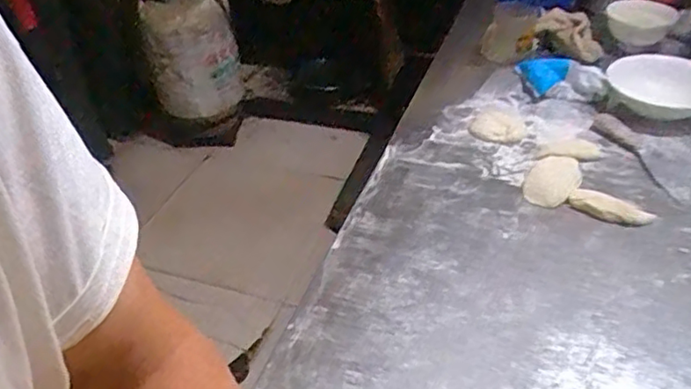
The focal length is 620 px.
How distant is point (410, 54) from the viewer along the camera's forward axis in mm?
2051

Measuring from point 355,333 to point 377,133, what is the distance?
64.72 inches

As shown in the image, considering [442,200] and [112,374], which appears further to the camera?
[442,200]

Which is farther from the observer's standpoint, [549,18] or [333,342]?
[549,18]

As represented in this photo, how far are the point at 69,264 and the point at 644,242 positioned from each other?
2.347 ft

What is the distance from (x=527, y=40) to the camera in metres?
1.181

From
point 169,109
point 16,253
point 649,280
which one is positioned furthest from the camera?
point 169,109

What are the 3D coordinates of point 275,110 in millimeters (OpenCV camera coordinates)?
(-309, -371, 2740)

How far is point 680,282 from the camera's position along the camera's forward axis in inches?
28.87

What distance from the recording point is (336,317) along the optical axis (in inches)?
28.89

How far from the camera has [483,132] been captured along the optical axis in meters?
0.999

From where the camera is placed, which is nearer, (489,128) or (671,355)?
(671,355)

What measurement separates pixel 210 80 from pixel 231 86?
12.1 centimetres

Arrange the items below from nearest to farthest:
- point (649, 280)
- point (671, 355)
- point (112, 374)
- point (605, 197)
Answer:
point (112, 374)
point (671, 355)
point (649, 280)
point (605, 197)

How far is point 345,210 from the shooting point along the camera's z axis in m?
2.264

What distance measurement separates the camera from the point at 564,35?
3.650 ft

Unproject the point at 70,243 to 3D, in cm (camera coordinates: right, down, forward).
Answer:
(-13.1, 2.3, 29.6)

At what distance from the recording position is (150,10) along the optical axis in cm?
231.7

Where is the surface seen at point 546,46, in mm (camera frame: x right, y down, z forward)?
(392, -289, 1208)

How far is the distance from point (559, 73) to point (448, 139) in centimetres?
23.8

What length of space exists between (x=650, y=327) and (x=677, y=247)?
0.135 meters

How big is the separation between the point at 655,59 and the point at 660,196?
0.281m

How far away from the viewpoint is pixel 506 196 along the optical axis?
2.884 ft
